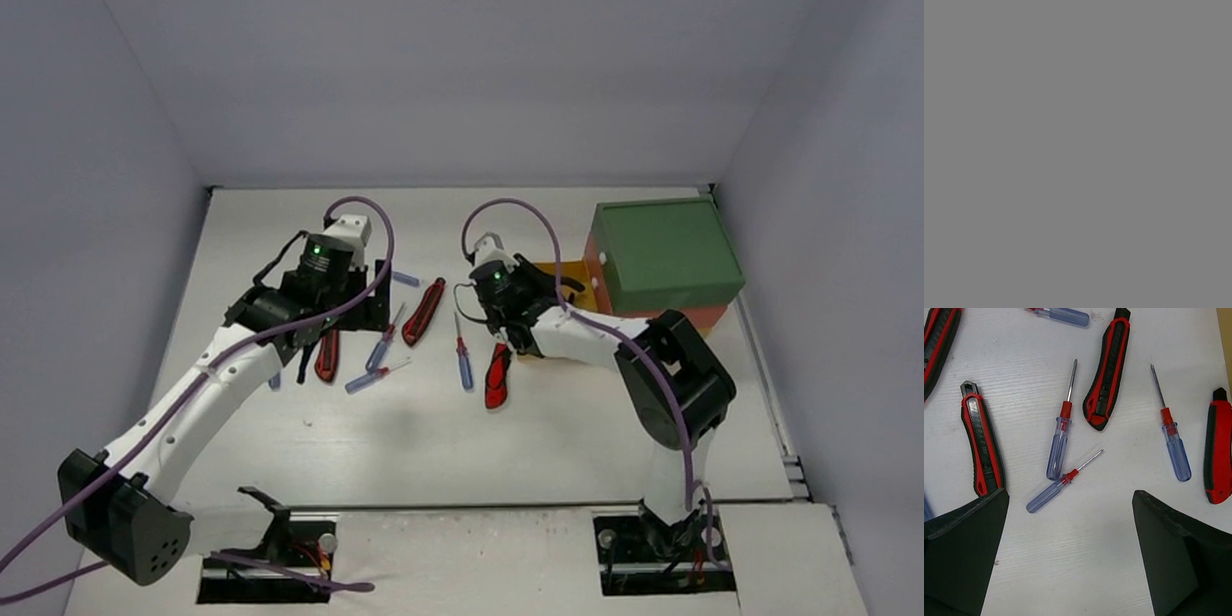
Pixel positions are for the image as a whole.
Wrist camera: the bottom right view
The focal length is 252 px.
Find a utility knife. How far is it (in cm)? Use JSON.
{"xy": [1218, 452], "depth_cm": 33.7}
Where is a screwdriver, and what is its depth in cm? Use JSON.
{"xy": [1171, 433], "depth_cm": 33.4}
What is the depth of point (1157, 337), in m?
0.34
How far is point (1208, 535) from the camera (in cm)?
8.0
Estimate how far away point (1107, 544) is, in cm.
35.0
